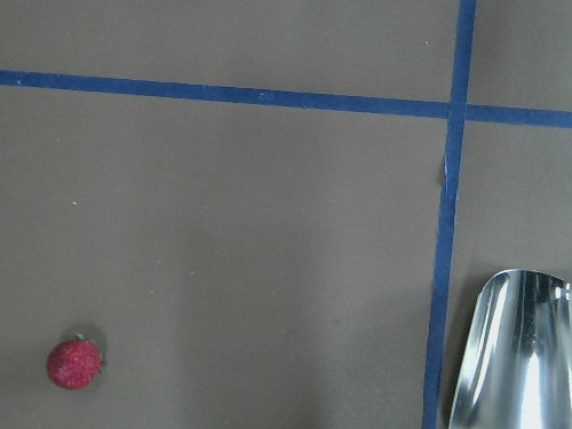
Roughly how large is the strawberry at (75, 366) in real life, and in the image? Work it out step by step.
True span ≈ 3.1 cm
Edge pixels: (62, 342), (85, 385)
Span in pixels = √((85 - 62)² + (385 - 342)²) = 49 px
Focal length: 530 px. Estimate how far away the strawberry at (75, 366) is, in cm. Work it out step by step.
Depth = focal length · true span / span in pixels = 530 · 3.1 / 49 = 33.5 cm
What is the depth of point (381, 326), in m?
0.33
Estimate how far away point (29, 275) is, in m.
0.35
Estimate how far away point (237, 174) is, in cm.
34.0
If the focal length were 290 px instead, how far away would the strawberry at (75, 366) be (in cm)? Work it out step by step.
Depth = focal length · true span / span in pixels = 290 · 3.1 / 49 = 18.3 cm
